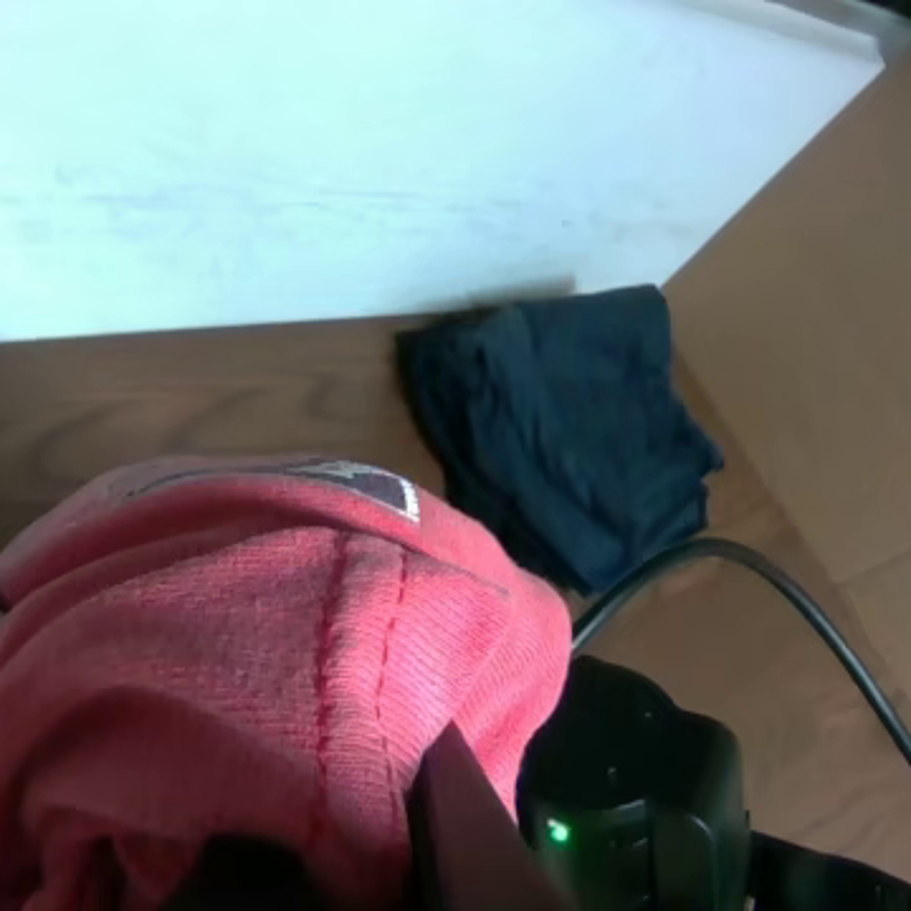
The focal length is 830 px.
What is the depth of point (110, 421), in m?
0.613
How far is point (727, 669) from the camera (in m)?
0.782
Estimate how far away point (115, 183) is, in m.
0.523
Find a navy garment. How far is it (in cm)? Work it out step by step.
Pixel: (570, 444)
Opposite edges: (520, 305), (619, 579)
Size in the image = sqrt((619 - 520)**2 + (579 - 305)**2) = 291 px
Actual size ~ 26.0 cm
Distance from the camera = focal length * actual size / size in the image = 830 * 26.0 / 291 = 74.2 cm
